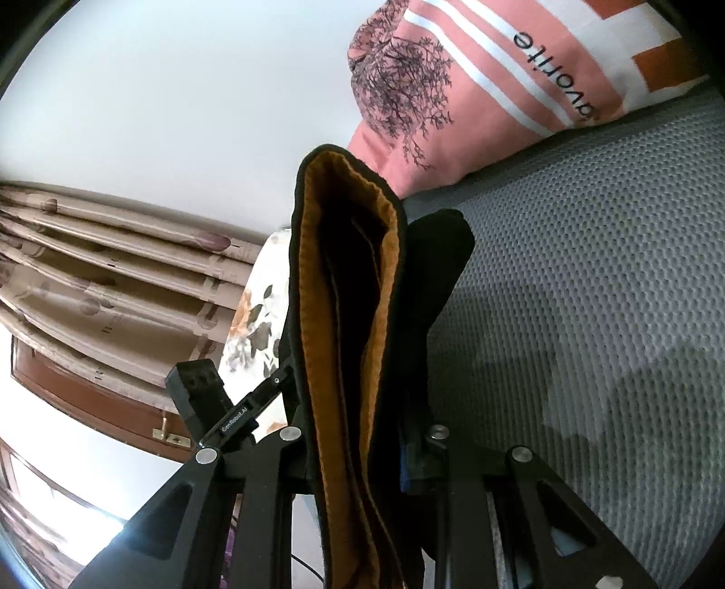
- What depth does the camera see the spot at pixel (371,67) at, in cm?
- around 18.7cm
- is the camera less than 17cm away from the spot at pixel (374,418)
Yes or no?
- yes
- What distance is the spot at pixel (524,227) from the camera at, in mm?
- around 174mm
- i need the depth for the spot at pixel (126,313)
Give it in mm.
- around 792mm
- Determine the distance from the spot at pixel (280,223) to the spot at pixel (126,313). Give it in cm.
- around 70.9cm
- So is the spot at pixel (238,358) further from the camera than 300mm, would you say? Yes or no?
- yes
